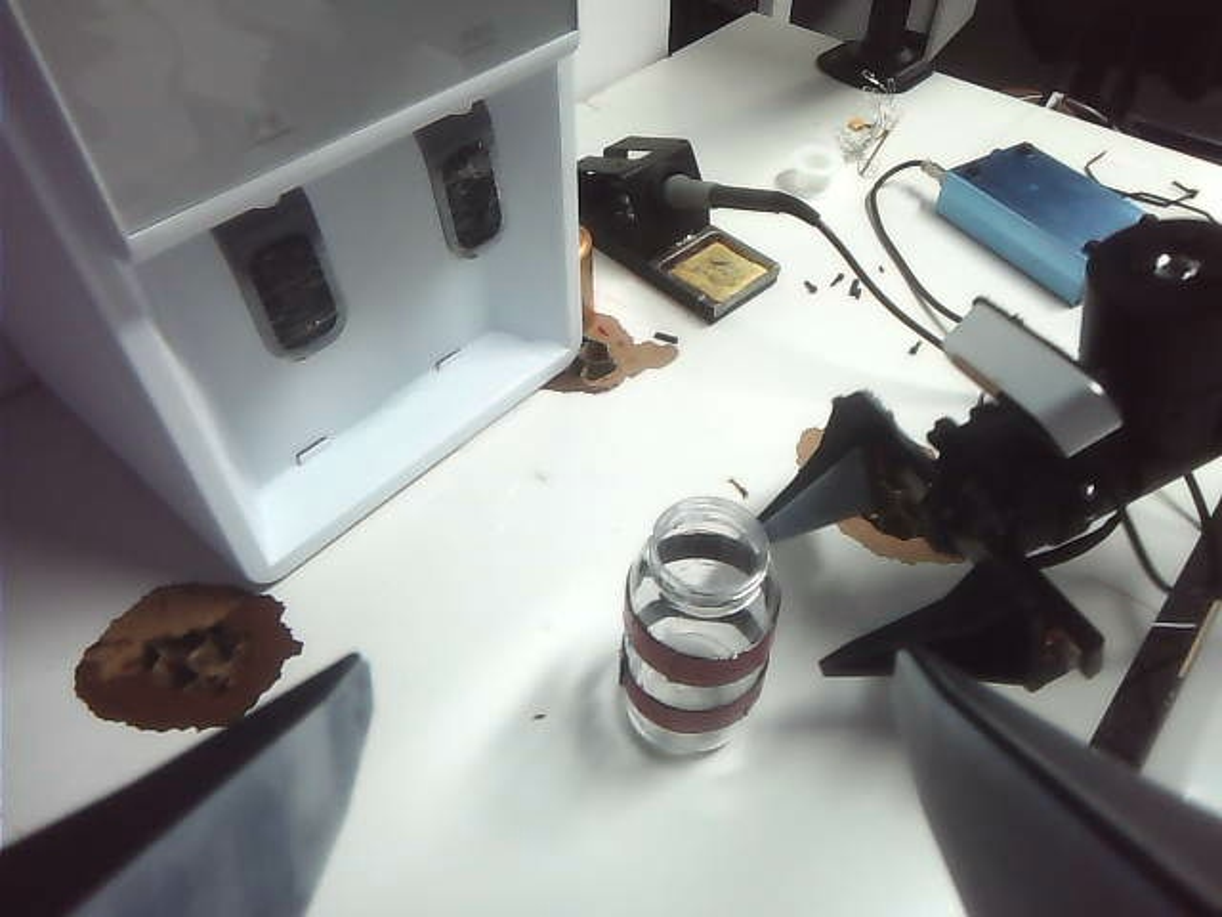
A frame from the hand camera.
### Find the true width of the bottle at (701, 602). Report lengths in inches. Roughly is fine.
2 inches

